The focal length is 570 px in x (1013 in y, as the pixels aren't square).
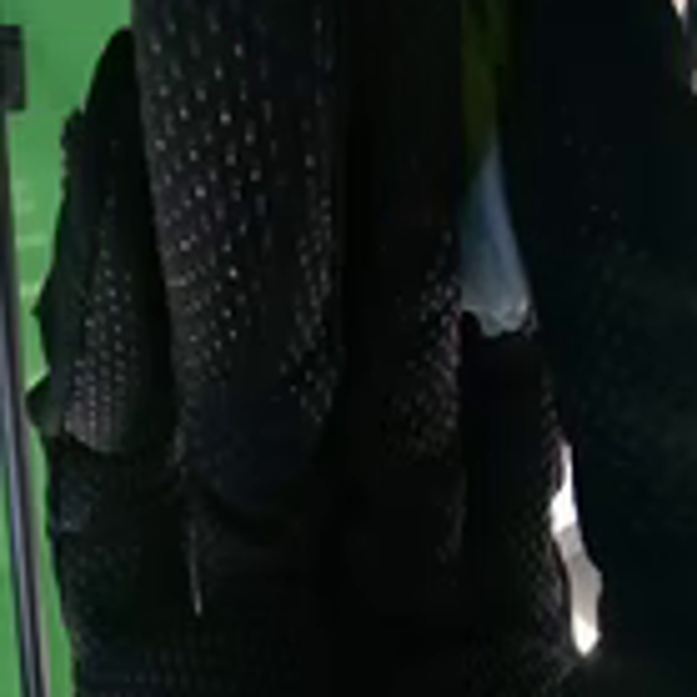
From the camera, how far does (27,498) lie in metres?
0.381

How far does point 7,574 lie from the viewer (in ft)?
3.753

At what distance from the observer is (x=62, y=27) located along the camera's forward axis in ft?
3.432

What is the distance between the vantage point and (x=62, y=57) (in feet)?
3.454

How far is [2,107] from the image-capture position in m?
0.346

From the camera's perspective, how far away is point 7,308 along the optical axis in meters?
0.355
